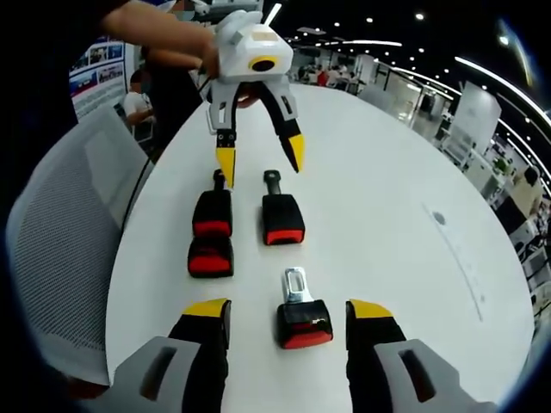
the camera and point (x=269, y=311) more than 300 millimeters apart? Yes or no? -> No
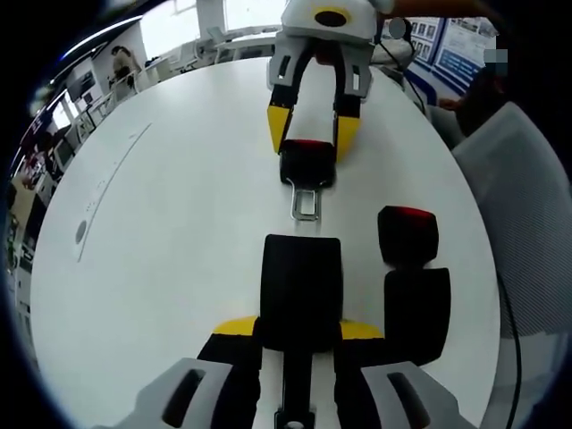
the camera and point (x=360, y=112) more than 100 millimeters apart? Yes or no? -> Yes
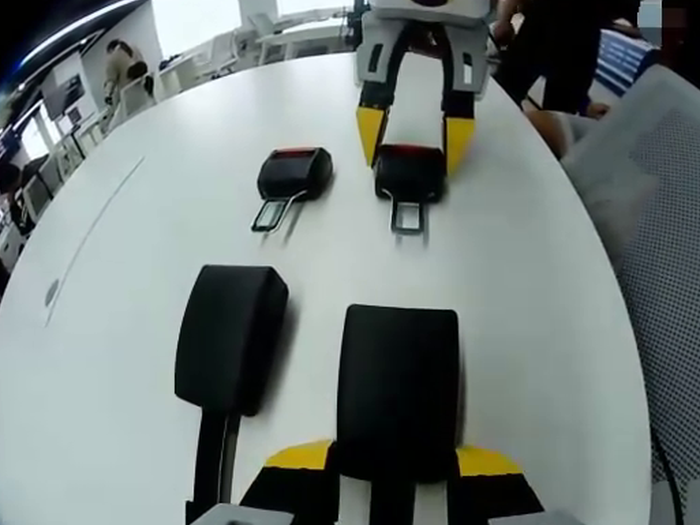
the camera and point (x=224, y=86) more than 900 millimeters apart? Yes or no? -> No
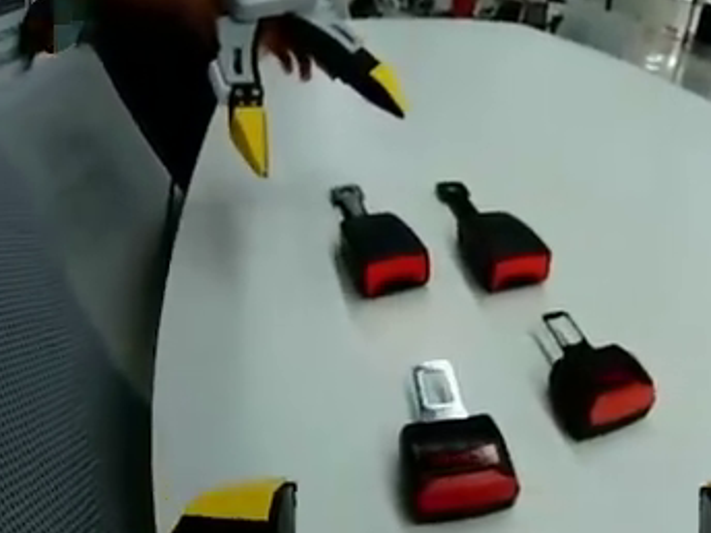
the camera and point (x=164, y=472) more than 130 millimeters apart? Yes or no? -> Yes
